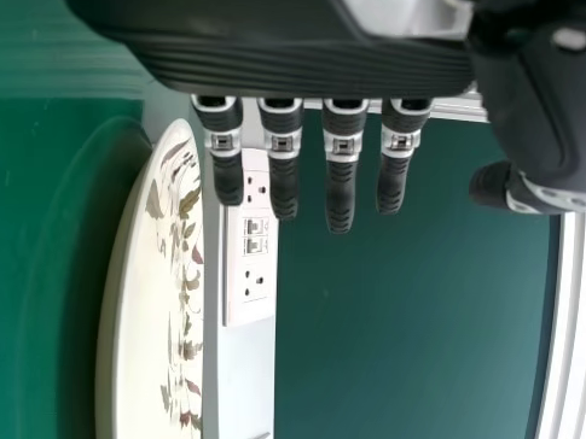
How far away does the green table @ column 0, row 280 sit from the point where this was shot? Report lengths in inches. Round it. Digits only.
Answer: 3
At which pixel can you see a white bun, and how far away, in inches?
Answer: no white bun visible
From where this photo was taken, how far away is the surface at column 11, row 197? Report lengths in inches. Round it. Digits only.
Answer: 4
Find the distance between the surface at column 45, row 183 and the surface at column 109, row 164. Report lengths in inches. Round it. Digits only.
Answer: 2
